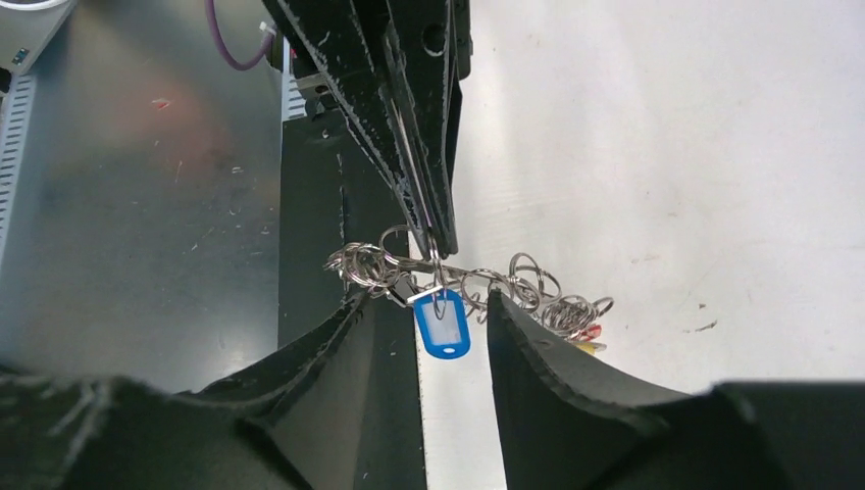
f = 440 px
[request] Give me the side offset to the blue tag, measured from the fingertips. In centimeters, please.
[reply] 0.6 centimeters right
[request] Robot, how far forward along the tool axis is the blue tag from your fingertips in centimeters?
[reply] About 1.2 centimeters
